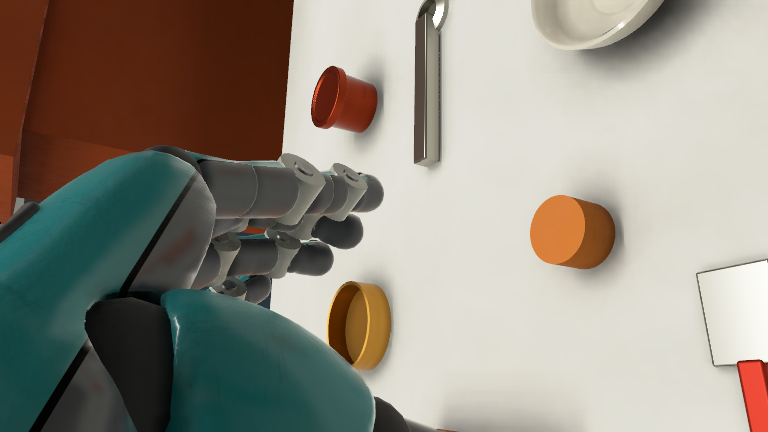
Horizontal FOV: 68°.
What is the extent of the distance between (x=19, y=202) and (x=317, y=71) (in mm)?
3572

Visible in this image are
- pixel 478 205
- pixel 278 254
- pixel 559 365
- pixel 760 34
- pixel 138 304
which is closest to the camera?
pixel 138 304

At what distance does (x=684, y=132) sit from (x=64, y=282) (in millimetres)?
313

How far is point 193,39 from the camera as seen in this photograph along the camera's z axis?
120.1cm

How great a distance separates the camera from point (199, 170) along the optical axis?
0.090m

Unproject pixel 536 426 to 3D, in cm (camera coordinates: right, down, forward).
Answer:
(9.3, 12.8, 35.0)

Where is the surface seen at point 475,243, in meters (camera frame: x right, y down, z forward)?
(0.068, 0.020, 0.426)

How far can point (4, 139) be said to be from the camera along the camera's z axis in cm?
91.0

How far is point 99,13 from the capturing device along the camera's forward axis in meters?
1.107

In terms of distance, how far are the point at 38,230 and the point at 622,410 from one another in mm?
309

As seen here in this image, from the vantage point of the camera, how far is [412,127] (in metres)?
0.526

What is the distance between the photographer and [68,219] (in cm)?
6.3

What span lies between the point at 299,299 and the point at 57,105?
0.674 meters

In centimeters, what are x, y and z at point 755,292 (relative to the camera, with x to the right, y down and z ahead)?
(16.5, 3.4, 25.5)

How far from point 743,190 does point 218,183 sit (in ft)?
0.869

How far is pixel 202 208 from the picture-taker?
77 mm

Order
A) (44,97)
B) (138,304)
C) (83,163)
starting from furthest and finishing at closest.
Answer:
1. (83,163)
2. (44,97)
3. (138,304)

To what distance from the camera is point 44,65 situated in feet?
3.394

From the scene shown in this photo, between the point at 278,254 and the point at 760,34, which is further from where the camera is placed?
the point at 760,34

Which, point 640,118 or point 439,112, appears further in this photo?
point 439,112

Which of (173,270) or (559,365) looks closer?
(173,270)

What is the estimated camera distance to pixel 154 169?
0.255ft

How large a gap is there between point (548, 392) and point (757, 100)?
194 mm
